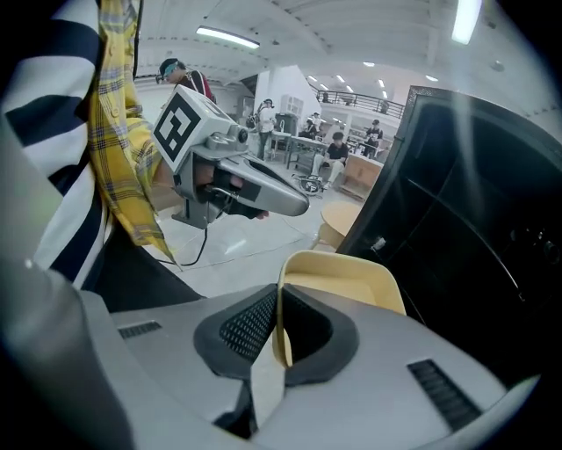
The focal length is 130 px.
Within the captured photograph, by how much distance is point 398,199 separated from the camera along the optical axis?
0.733 feet

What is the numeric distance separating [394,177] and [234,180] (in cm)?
26.8

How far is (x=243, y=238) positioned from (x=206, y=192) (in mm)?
1022

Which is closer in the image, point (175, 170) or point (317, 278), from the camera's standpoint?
point (175, 170)

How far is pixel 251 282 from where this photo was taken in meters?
0.84

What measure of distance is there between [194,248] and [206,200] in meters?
1.02

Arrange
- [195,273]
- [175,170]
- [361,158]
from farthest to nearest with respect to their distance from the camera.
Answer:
[361,158] → [195,273] → [175,170]

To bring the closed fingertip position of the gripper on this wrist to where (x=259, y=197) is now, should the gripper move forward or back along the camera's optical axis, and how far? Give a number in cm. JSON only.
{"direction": "forward", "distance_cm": 3.5}

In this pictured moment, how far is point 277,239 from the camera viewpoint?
1.18 m

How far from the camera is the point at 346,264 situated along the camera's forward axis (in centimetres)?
14.3

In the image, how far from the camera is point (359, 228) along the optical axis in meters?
0.28

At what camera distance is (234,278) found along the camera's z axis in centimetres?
84.2

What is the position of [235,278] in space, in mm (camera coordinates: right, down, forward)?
(-316, 372, 843)

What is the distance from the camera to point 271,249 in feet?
3.58

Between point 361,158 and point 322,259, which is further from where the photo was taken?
point 361,158

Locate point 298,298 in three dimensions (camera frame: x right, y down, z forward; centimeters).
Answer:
(1.1, 5.1, 8.3)

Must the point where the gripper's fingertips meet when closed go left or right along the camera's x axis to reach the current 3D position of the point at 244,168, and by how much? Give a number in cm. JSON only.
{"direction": "left", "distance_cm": 3.4}

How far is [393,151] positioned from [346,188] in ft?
8.00

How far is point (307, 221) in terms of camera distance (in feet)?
4.84

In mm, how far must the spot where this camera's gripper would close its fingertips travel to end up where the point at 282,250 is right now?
1003

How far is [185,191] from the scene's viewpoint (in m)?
0.12

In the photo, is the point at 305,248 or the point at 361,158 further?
the point at 361,158

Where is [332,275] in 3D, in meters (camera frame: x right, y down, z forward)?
(0.059, 0.061, 0.146)

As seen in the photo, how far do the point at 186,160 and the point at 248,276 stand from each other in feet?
2.91

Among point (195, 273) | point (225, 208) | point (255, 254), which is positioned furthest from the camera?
point (255, 254)

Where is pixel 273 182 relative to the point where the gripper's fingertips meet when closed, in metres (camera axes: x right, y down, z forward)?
(-0.003, -0.099, 0.037)

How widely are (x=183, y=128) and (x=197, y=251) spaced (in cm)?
105.1
